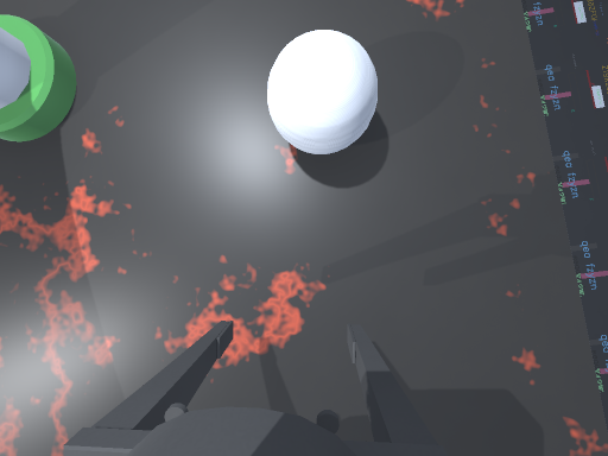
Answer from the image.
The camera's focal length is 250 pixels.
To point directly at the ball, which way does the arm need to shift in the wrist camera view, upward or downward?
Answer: up
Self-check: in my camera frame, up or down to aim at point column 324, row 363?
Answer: down
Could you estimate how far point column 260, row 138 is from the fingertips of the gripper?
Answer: about 0.137 m
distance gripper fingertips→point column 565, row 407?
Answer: about 0.197 m
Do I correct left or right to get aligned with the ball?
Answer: right
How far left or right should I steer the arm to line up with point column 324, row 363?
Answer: 0.021 m right
